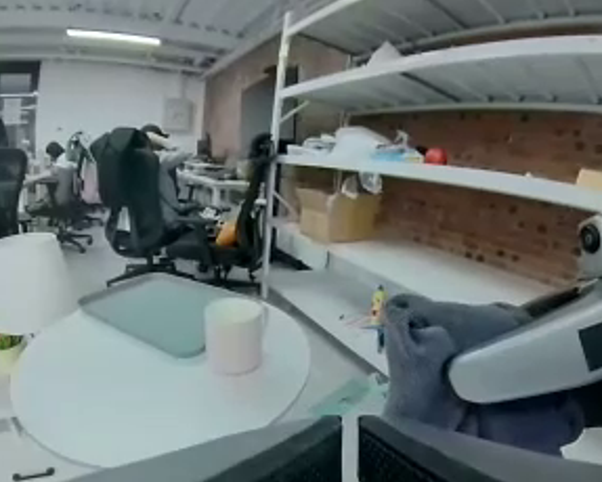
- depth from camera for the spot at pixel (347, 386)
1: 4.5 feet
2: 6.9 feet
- 1
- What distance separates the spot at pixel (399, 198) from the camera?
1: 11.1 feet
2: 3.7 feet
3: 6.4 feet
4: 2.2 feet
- 3
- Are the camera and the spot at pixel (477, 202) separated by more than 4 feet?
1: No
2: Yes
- 2
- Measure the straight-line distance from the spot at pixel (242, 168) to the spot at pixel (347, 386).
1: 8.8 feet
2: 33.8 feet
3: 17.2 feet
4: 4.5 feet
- 1
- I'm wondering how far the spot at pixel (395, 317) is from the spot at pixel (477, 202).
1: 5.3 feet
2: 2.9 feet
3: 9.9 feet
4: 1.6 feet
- 1
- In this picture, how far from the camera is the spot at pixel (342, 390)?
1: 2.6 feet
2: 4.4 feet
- 2
